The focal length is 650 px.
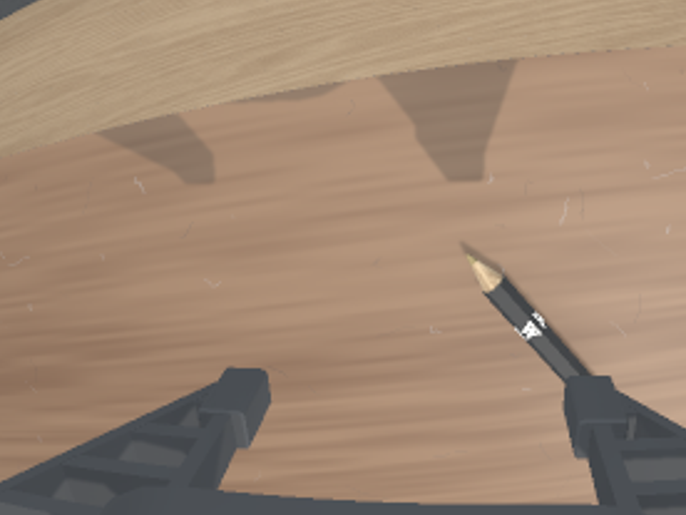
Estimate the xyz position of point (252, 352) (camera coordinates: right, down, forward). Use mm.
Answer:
(-28, 29, 198)

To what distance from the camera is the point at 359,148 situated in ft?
0.562

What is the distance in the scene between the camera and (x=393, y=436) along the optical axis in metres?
0.200

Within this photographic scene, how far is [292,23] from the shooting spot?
0.828m

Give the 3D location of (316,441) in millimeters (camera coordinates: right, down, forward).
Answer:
(-10, 59, 206)

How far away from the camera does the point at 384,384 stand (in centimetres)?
19.4

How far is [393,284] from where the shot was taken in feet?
0.600

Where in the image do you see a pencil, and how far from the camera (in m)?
[528, 322], 0.172 m

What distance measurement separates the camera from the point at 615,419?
0.344 ft

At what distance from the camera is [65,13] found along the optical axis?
0.877 m

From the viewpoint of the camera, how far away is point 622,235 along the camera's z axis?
0.166 metres
